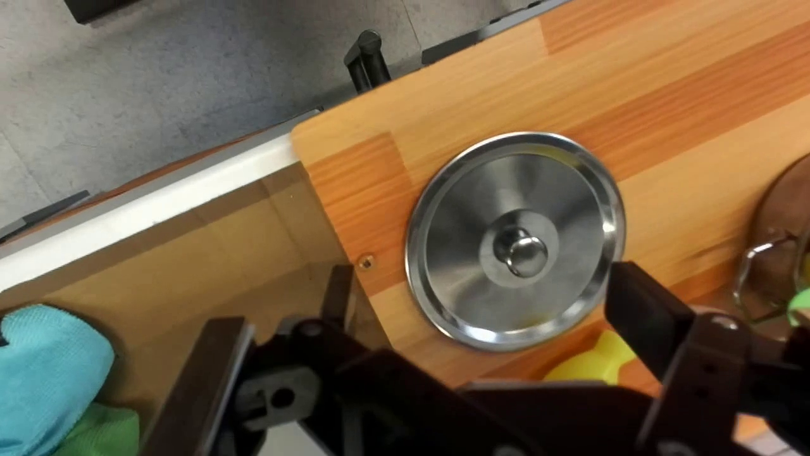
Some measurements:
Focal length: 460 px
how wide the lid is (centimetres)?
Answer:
10 cm
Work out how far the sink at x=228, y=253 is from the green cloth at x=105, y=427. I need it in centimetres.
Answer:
12 cm
